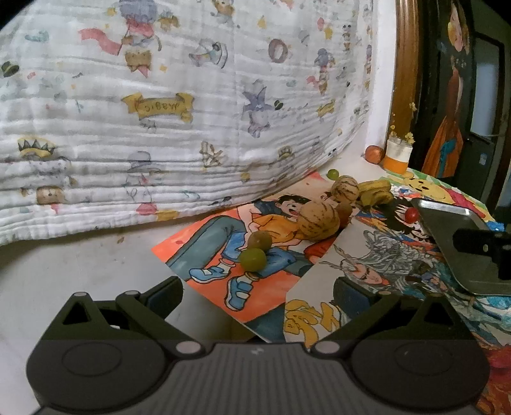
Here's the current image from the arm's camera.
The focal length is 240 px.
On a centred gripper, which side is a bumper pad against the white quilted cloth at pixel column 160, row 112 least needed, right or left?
Right
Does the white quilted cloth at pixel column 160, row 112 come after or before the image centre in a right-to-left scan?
After
